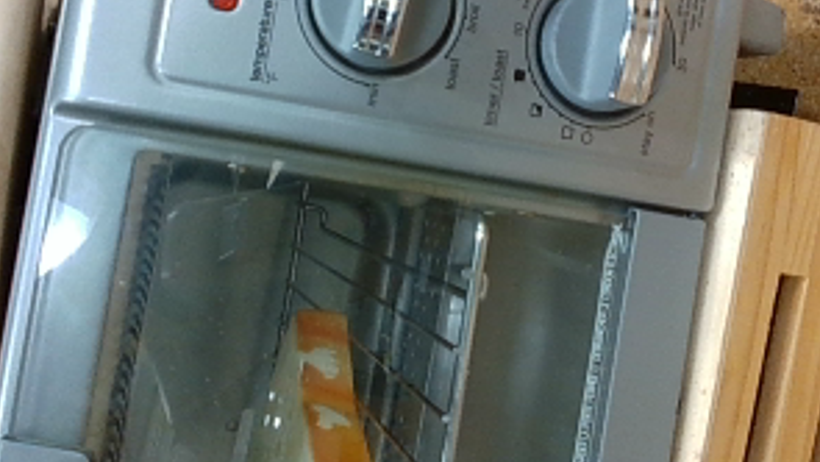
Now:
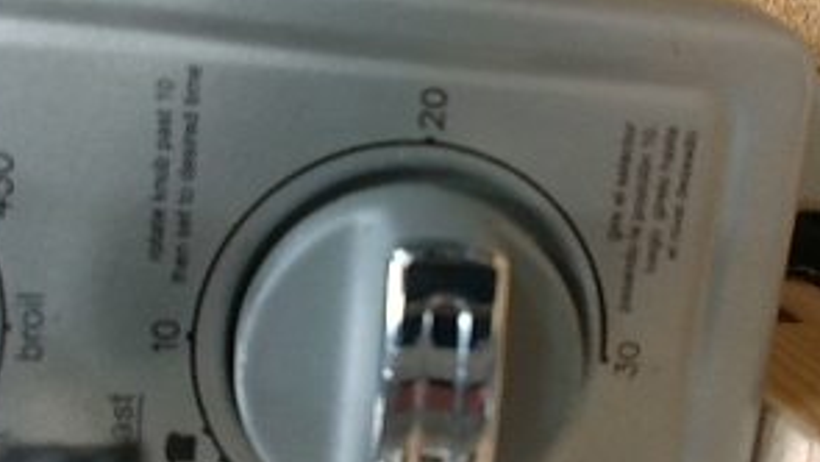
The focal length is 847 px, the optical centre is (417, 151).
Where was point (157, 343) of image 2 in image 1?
[515, 31]
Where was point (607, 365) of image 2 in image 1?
[674, 66]
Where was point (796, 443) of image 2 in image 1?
[746, 113]
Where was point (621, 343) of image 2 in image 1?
[680, 58]
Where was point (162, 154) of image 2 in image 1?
out of view
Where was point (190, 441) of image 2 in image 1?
[523, 72]
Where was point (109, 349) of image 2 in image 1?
[499, 31]
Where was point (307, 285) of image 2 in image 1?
[576, 9]
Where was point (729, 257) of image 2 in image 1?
[719, 30]
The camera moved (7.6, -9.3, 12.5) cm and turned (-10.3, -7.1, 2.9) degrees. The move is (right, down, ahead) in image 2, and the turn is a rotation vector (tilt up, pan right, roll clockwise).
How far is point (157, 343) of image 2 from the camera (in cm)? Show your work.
Match in image 1: (515, 31)
Lens distortion: small
Without the rotation = (515, 31) rotated by (10.3, 7.1, -2.9) degrees = (620, -143)
Disparity in y = -143 - 343 = -486 px
Pixels from centre = -143 - 151 = -294 px
Depth = (focal length * move down - pixels from centre * move ahead) / disparity = (847 * (-9.3) - (-294) * 12.5) / (-486) = (-7877.1 - (-3675)) / (-486) = -4202.1 / (-486) = 8.6 cm
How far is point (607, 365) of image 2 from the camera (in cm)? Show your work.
Match in image 1: (674, 66)
Lens distortion: small
Without the rotation = (674, 66) rotated by (10.3, 7.1, -2.9) degrees = (797, -118)
Disparity in y = -118 - 365 = -483 px
Pixels from centre = -118 - 151 = -269 px
Depth = (focal length * move down - pixels from centre * move ahead) / disparity = (847 * (-9.3) - (-269) * 12.5) / (-483) = (-7877.1 - (-3362.5)) / (-483) = -4514.6 / (-483) = 9.3 cm
